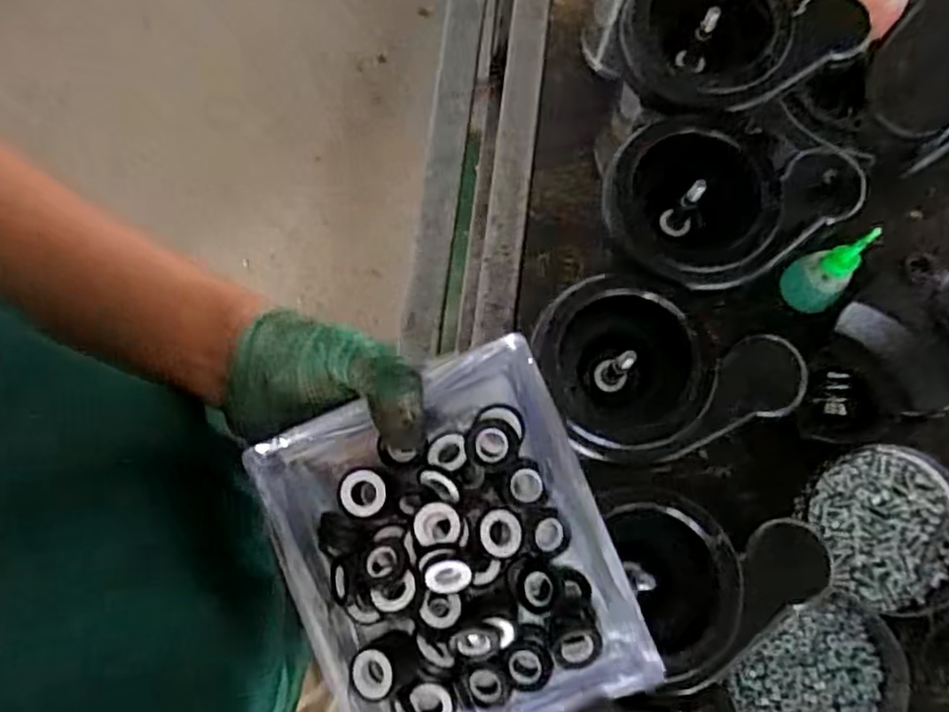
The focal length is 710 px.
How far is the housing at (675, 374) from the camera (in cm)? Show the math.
Endpoints: (539, 365), (808, 365)
Physical size ≈ 17.6 cm
Size in the image = 808 − 539 = 269 px
Depth = focal length × physical size ÷ size in the image = 710 × 17.6 ÷ 269 = 46.5 cm
